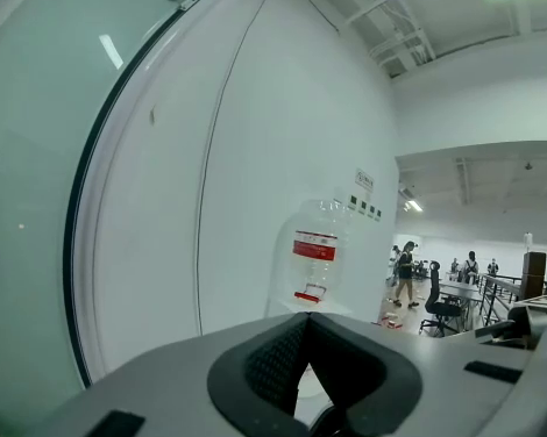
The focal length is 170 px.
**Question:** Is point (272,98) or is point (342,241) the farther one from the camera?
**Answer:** Point (272,98)

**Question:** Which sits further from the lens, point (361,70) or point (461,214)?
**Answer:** Point (461,214)

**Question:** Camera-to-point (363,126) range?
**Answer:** 46.6 inches

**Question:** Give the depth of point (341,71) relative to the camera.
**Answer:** 41.6 inches

